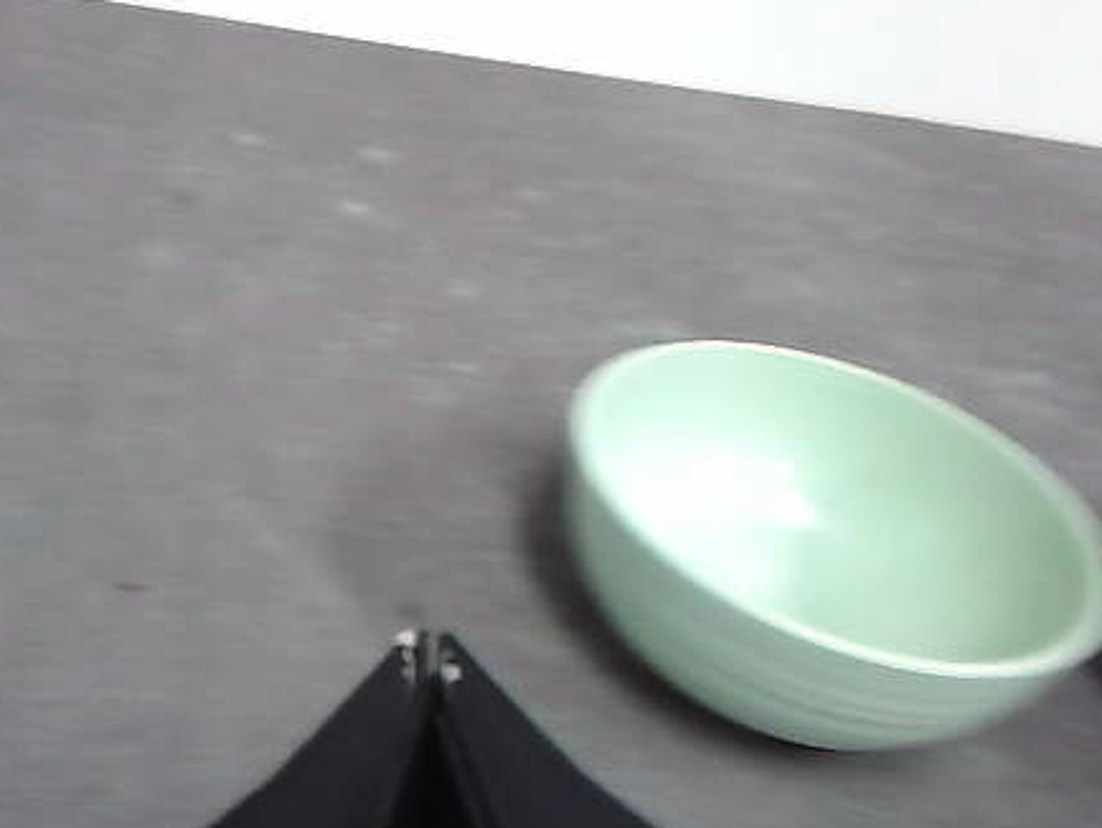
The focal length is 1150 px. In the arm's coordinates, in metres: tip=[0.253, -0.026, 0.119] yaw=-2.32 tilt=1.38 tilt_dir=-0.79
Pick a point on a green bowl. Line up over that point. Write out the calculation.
Green bowl: at (834, 534)
Spot straight below the gripper: below the image
Offset right in the image ≈ 0.146 m
Offset up in the image ≈ 0.189 m
Image right, in the arm's axes = (cos(yaw), sin(yaw)) = (cos(-2.32), sin(-2.32)) = (-0.681, -0.732)
Image up, in the arm's axes = (-sin(yaw), cos(yaw)) = (0.732, -0.681)
Move = offset right * image right + offset up * image up = 0.146 * (-0.681, -0.732) + 0.189 * (0.732, -0.681) = (0.039, -0.236) m
Target = tip + move = (0.253, -0.026) + (0.039, -0.236) = (0.292, -0.262) m
Distance to move = sqrt(0.039^2 + (-0.236)^2) = 0.239 m
Lined up before the move (within 0.02 m)? 0.239 >= 0.02, so no
